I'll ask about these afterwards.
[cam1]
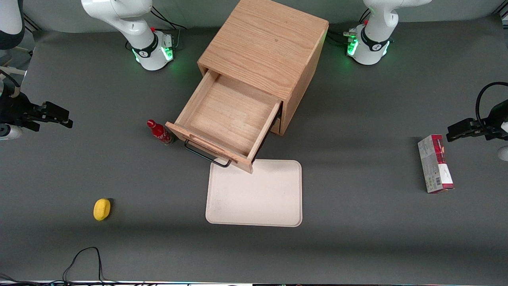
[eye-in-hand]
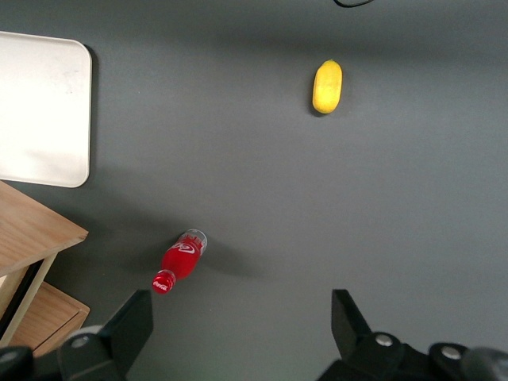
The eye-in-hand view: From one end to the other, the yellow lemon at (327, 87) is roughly 9.1 cm.
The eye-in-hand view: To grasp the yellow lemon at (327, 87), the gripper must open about 4.8 cm.
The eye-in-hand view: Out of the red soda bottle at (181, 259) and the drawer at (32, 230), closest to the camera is the drawer.
